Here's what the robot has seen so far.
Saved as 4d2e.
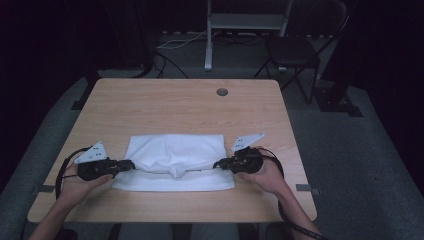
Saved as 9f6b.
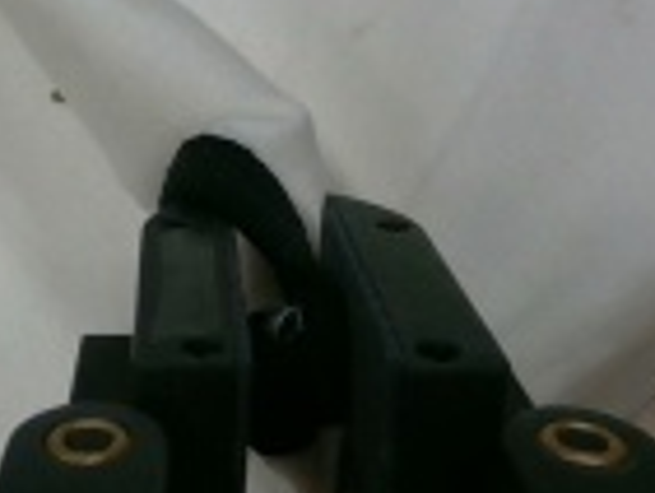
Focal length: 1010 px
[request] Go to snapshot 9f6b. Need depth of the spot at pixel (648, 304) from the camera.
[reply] 11.8 cm
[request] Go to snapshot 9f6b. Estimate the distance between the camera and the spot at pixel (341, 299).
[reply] 9.2 cm
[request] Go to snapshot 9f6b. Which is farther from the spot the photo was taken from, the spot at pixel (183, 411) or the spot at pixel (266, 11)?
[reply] The spot at pixel (266, 11)
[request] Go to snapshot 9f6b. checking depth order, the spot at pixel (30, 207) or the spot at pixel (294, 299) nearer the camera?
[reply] The spot at pixel (294, 299)
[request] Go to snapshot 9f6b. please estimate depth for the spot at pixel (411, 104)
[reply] 14.3 cm
